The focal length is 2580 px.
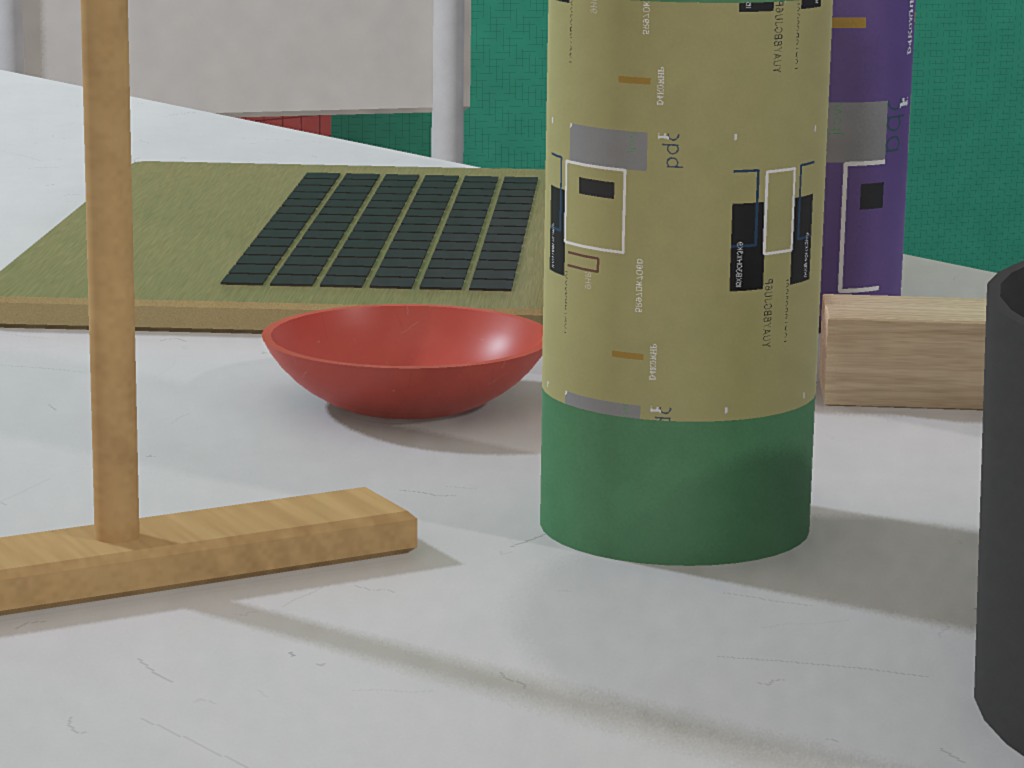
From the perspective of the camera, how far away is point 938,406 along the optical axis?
859mm

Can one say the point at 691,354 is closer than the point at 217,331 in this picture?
Yes

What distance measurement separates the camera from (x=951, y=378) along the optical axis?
85.6 cm

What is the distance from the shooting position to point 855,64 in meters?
0.94

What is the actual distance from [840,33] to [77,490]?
0.35m

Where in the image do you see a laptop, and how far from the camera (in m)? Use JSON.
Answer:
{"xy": [297, 245], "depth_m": 1.056}

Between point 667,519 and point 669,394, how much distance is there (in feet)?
0.11

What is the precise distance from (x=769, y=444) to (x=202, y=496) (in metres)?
0.17

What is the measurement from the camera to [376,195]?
1.18 m

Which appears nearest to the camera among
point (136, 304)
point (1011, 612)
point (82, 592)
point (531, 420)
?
point (1011, 612)

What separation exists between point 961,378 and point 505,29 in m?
3.28

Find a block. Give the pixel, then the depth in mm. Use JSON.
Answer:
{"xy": [902, 351], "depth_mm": 855}

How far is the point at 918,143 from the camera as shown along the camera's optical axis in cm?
433.5

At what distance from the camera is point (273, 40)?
2.20 meters

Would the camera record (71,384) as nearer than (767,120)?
No

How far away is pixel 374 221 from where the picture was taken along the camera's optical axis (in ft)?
3.65

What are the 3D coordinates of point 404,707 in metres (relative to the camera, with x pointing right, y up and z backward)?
(-0.024, -0.074, -0.586)

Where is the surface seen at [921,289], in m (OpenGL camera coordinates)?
(0.167, 0.039, -1.051)

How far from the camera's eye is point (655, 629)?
2.101 ft
